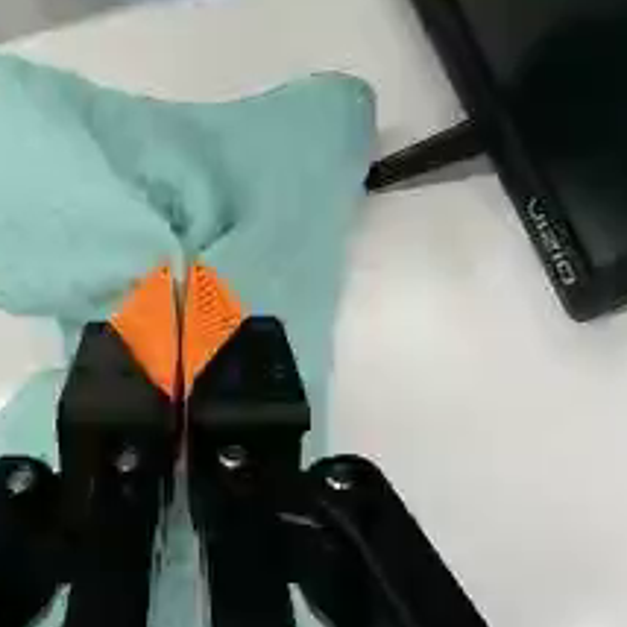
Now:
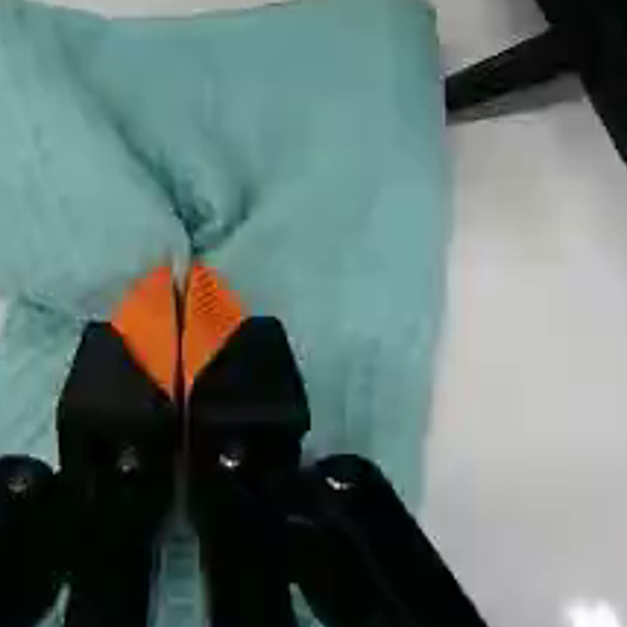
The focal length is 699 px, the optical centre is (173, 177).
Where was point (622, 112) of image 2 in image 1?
[516, 183]
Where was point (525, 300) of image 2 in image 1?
[454, 330]
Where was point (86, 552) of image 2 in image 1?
on the gripper
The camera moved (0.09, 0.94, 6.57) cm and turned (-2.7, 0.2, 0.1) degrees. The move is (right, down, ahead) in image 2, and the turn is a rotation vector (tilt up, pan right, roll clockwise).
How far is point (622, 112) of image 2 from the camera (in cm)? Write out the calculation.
In image 1: (516, 183)
Lens distortion: small
Without the rotation = (516, 183) rotated by (2.7, -0.2, -0.1) degrees = (513, 149)
Shift in x = 513 − 622 = -109 px
Pixels from centre = 513 − 173 = 340 px
Depth = (focal length × move right − pixels from centre × move ahead) ÷ shift = (699 × 0.09 − 340 × 6.57) ÷ (-109) = (62.91 − 2233.8) ÷ (-109) = -2170.89 ÷ (-109) = 19.9 cm
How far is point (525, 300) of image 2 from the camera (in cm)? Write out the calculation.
In image 1: (454, 330)
Lens distortion: small
Without the rotation = (454, 330) rotated by (2.7, -0.2, -0.1) degrees = (449, 295)
Shift in x = 449 − 525 = -76 px
Pixels from centre = 449 − 173 = 276 px
Depth = (focal length × move right − pixels from centre × move ahead) ÷ shift = (699 × 0.09 − 276 × 6.57) ÷ (-76) = (62.91 − 1813.32) ÷ (-76) = -1750.41 ÷ (-76) = 23.0 cm
